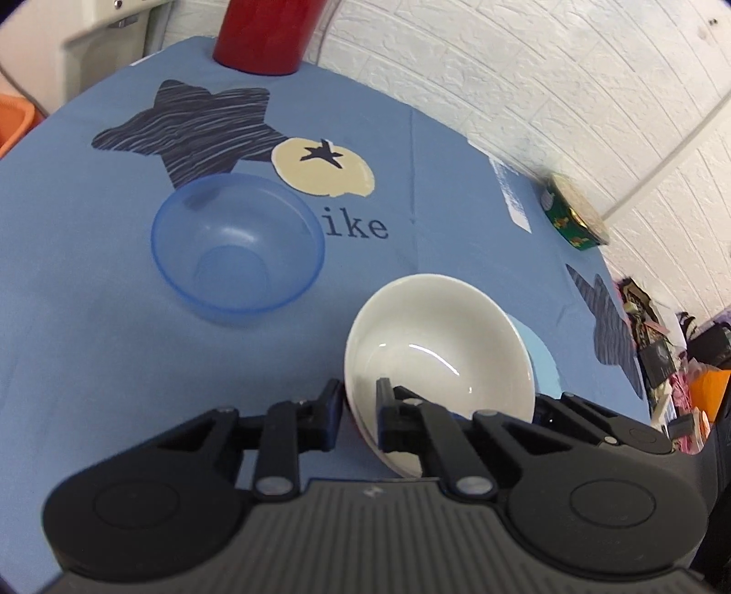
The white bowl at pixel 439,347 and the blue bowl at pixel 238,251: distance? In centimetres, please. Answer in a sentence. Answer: The distance from the white bowl at pixel 439,347 to the blue bowl at pixel 238,251 is 14.8 cm.
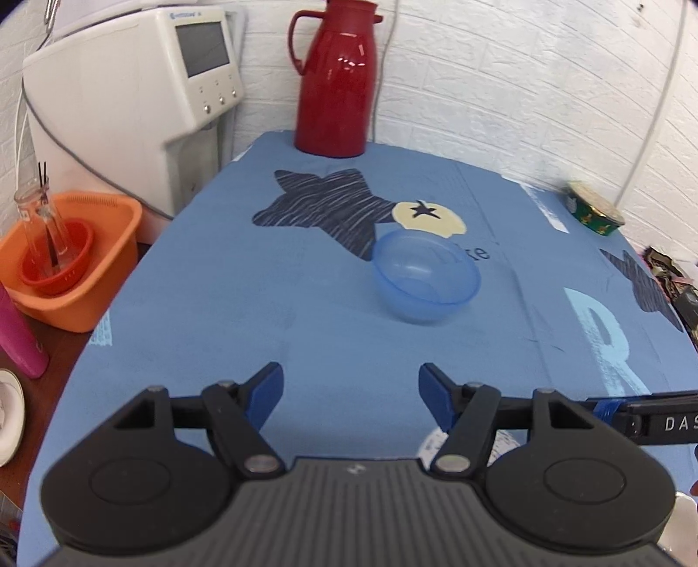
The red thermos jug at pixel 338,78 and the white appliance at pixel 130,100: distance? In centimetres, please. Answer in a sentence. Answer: The distance from the red thermos jug at pixel 338,78 to the white appliance at pixel 130,100 is 34.4 cm.
